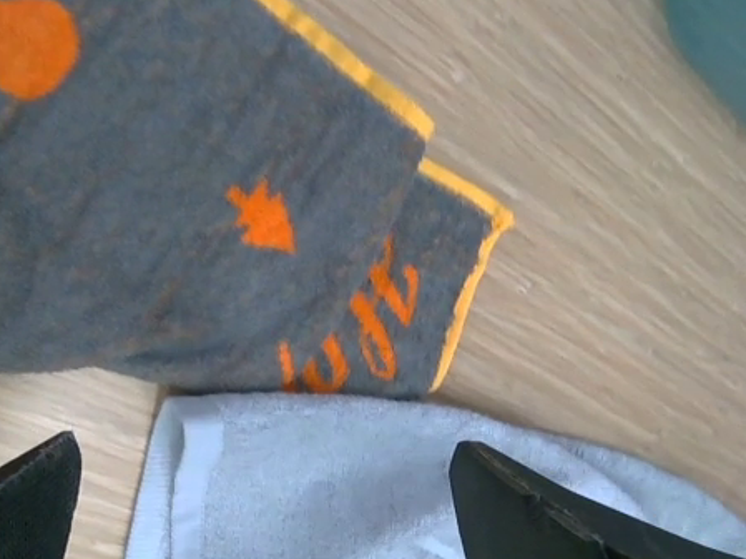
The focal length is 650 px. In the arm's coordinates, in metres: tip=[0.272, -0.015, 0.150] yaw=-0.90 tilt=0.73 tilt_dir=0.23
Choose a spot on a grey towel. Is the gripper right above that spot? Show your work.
Grey towel: pixel (278, 499)
Going straight down, the gripper lands at: (157, 345)
Offset right in the picture ~ 0.053 m
Offset up in the picture ~ -0.079 m
Picture right, in the arm's axes = (cos(yaw), sin(yaw)) = (cos(-0.90), sin(-0.90)) = (0.622, -0.783)
Picture up, in the arm's axes = (-sin(yaw), cos(yaw)) = (0.783, 0.622)
Move = offset right * picture right + offset up * picture up = 0.053 * (0.622, -0.783) + (-0.079) * (0.783, 0.622) = (-0.029, -0.091) m
New position = tip + move = (0.272, -0.015) + (-0.029, -0.091) = (0.243, -0.106) m
Distance to move = sqrt((-0.029)**2 + (-0.091)**2) = 0.096 m
Lined up (within 0.02 m)? 0.096 >= 0.02, so no
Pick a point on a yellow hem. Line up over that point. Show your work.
Yellow hem: pixel (326, 44)
Going straight down, the gripper lands at: (157, 345)
Offset right in the picture ~ 0.074 m
Offset up in the picture ~ 0.122 m
Picture right, in the arm's axes = (cos(yaw), sin(yaw)) = (cos(-0.90), sin(-0.90)) = (0.622, -0.783)
Picture up, in the arm's axes = (-sin(yaw), cos(yaw)) = (0.783, 0.622)
Move = offset right * picture right + offset up * picture up = 0.074 * (0.622, -0.783) + 0.122 * (0.783, 0.622) = (0.142, 0.018) m
New position = tip + move = (0.272, -0.015) + (0.142, 0.018) = (0.414, 0.003) m
Distance to move = sqrt(0.142**2 + 0.018**2) = 0.143 m
Lined up before the move (within 0.02 m)? 0.143 >= 0.02, so no
